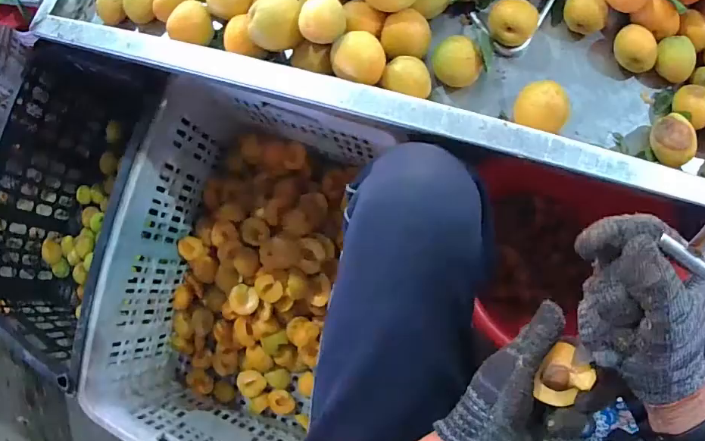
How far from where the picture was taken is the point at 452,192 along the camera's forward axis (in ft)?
1.101

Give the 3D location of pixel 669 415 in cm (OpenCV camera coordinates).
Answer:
(19.4, 13.7, 23.4)

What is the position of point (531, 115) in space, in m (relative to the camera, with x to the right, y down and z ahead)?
(0.148, -0.086, 0.360)

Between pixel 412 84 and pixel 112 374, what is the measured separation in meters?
0.611

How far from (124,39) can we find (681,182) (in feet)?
1.793

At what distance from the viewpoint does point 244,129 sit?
0.784 m

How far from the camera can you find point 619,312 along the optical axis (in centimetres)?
23.1

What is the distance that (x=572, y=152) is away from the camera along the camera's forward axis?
336 millimetres

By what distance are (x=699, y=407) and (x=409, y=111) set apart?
30.8 cm

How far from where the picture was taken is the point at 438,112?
35.7 centimetres

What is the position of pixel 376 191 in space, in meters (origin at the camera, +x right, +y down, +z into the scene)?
(0.018, -0.022, 0.345)

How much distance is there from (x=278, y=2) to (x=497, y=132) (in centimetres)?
21.6

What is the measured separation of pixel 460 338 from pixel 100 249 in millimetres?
511

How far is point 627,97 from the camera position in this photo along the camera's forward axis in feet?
1.266

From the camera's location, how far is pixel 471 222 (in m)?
0.345

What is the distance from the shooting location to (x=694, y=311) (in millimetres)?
203

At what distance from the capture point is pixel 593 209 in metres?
0.755
